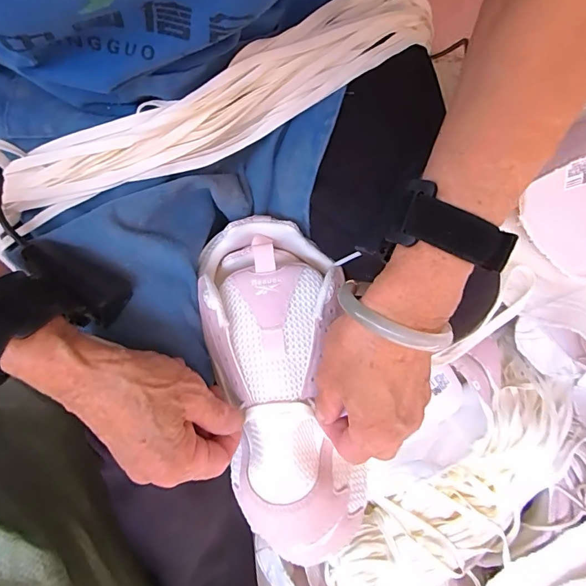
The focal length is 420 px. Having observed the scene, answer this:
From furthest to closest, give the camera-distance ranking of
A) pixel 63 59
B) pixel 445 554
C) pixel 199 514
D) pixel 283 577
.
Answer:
pixel 283 577
pixel 445 554
pixel 199 514
pixel 63 59

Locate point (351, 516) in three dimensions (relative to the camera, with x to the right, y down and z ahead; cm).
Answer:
(4.3, 16.3, 32.6)

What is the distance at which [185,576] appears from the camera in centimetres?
45.5

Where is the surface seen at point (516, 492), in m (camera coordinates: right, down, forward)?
(0.269, 0.237, 0.532)

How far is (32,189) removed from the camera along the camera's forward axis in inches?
11.49

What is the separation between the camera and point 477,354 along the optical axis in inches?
16.48

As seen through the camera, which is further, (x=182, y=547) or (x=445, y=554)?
(x=445, y=554)

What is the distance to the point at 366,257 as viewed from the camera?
29.3cm

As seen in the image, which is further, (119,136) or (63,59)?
(119,136)

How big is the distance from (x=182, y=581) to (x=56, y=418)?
0.851 ft

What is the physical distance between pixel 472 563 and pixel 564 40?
1.883 ft

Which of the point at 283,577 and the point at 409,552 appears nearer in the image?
the point at 409,552

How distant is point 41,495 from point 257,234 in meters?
0.347

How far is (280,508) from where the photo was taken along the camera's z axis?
0.290 metres

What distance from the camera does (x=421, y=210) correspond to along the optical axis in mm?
209

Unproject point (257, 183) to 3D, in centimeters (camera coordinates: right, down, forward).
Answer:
(-3.1, -9.7, 35.7)

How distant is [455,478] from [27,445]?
0.501 m

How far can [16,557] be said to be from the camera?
1.085ft

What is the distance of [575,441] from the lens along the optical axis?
534 mm

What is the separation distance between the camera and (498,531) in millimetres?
524

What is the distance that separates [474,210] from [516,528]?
49.1 centimetres

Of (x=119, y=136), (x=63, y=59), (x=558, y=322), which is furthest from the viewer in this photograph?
(x=558, y=322)

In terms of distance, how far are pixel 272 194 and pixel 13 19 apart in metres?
0.207
